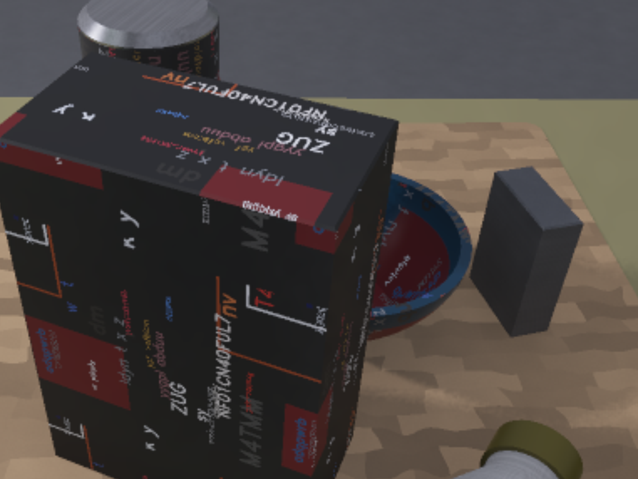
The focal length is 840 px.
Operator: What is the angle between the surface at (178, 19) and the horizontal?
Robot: about 1 deg
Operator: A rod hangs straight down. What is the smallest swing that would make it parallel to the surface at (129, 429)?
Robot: about 0 deg
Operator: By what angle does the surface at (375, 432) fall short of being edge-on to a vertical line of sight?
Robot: about 90 deg
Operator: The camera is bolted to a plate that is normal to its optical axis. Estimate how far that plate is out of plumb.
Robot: about 39 deg
